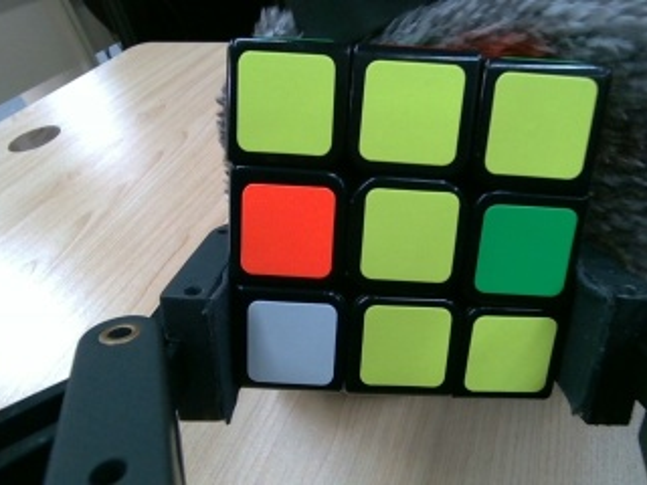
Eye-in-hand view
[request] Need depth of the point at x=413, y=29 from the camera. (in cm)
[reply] 10.8 centimeters
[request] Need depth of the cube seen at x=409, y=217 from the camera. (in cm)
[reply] 7.9 centimeters
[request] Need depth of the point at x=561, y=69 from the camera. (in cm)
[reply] 7.2 centimeters
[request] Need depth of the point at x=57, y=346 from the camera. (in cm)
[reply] 23.5 centimeters
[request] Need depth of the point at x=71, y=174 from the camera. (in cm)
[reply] 37.0 centimeters
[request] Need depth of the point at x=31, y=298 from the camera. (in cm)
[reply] 26.7 centimeters
